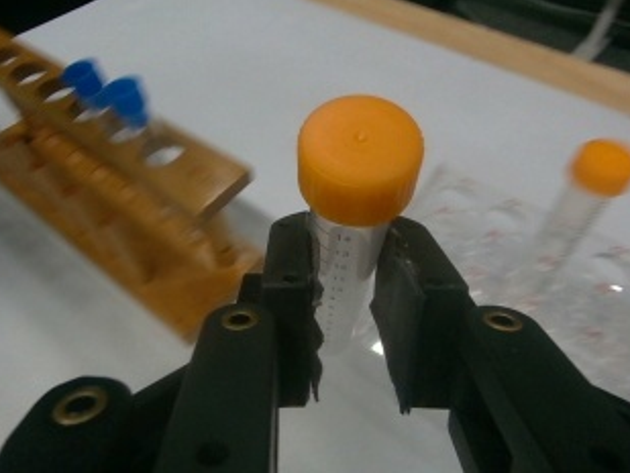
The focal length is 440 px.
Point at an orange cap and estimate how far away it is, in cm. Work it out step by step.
Location: (359, 135)
Edges: (360, 96), (360, 225)
Apparent size = 225 - 96 = 129 px
Actual size ≈ 2.1 cm
Distance from the camera = focal length · actual size / apparent size = 440 · 2.1 / 129 = 7.2 cm
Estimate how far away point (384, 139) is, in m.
0.069
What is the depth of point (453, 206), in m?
0.214
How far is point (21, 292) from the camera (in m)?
0.271
